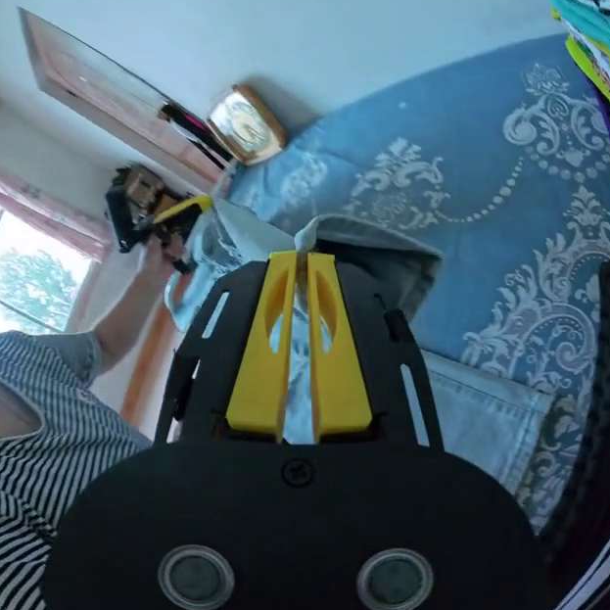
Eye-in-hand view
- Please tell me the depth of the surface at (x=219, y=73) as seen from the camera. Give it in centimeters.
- Its depth is about 78.5cm.
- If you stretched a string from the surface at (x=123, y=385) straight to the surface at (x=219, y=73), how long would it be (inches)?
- Best guess: 153.4in.
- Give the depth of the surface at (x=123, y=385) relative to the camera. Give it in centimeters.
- Around 329.9cm.
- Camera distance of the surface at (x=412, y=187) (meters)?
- 0.489m or so.
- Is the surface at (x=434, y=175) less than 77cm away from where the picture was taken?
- Yes
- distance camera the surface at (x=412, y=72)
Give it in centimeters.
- Depth: 55.0cm.
